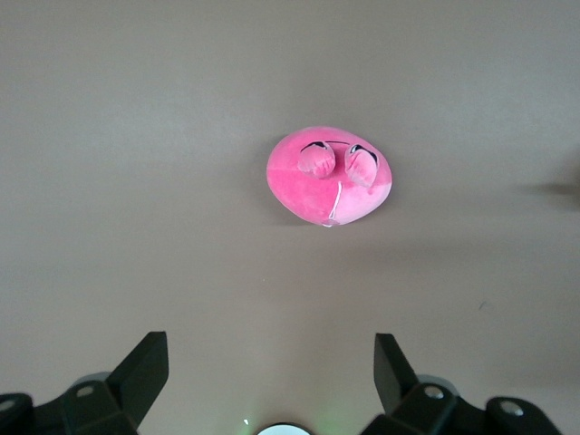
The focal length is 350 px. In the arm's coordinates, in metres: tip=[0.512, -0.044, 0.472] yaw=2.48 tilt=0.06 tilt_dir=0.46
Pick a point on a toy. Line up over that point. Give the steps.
Toy: at (327, 174)
Spot straight below the gripper: (293, 219)
Offset right in the picture ≈ 0.049 m
Offset up in the picture ≈ 0.080 m
Picture right, in the arm's axes = (cos(yaw), sin(yaw)) = (cos(2.48), sin(2.48)) = (-0.789, 0.614)
Picture up, in the arm's axes = (-sin(yaw), cos(yaw)) = (-0.614, -0.789)
Move = offset right * picture right + offset up * picture up = 0.049 * (-0.789, 0.614) + 0.080 * (-0.614, -0.789) = (-0.088, -0.033) m
New position = tip + move = (0.512, -0.044) + (-0.088, -0.033) = (0.424, -0.077) m
Length of the move = sqrt((-0.088)^2 + (-0.033)^2) = 0.094 m
Lined up to begin with (within 0.02 m)? 0.094 >= 0.02, so no
